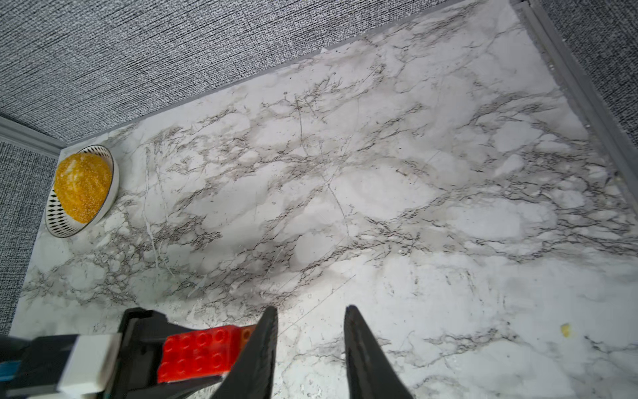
Which one's nearer, pixel (365, 278) or pixel (255, 142)? I'd say pixel (365, 278).
Which is at less depth: pixel (453, 202) or pixel (209, 191)? Pixel (453, 202) is nearer.
Please report the distance between the lens and pixel (402, 79). Report lengths in m. Estimated at 0.398 m.
what is distance of pixel (187, 306) to the camera
Report lengths in m. Roughly 0.386 m.
Distance of pixel (554, 115) from camera < 0.7 m? yep
What distance separates pixel (554, 115) from pixel (209, 191), in m? About 0.575 m apart.
Can you estimate how far pixel (187, 306) is from pixel (255, 142), in m? Somewhere around 0.304 m.
